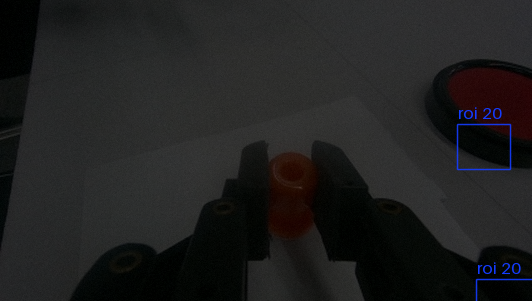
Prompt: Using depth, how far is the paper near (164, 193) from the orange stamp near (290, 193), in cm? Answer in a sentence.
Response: The distance of the paper near (164, 193) from the orange stamp near (290, 193) is about 7.2 cm.

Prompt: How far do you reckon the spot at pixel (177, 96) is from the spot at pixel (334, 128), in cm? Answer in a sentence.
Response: From the spot at pixel (177, 96) to the spot at pixel (334, 128) it is 9.5 cm.

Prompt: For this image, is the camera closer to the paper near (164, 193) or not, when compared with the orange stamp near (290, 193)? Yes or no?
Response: no

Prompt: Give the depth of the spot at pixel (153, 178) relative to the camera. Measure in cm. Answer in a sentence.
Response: From the viewpoint of this photo, the spot at pixel (153, 178) is 13.1 cm away.

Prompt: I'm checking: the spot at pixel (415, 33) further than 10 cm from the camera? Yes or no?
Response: yes

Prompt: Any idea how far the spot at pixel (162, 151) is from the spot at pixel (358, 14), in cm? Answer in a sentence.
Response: Measured in 3D, the distance from the spot at pixel (162, 151) to the spot at pixel (358, 14) is 18.9 cm.

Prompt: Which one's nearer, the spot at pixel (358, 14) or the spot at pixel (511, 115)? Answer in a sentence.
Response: Measured from the camera, the closer of the spot at pixel (358, 14) and the spot at pixel (511, 115) is the spot at pixel (511, 115).

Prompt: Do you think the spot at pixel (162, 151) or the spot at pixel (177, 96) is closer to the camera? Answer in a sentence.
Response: Of the spot at pixel (162, 151) and the spot at pixel (177, 96), nearest the camera position is the spot at pixel (162, 151).

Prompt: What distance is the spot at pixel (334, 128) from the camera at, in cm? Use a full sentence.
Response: The distance from the camera to the spot at pixel (334, 128) comes out to 14.8 cm.

